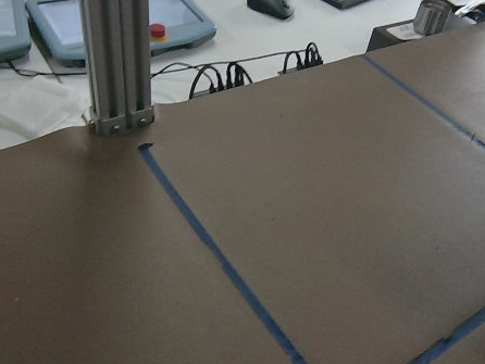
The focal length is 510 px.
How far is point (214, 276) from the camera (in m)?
0.433
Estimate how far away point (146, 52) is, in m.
0.472
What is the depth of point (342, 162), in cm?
53.8
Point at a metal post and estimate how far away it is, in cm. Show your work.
Position in the image: (111, 9)
Opposite edges: (81, 13), (147, 10)
Size in the image = sqrt((147 - 81)^2 + (13 - 10)^2) = 66 px
True size: about 5.6 cm
Depth = focal length * true size / size in the image = 510 * 5.6 / 66 = 43.3 cm
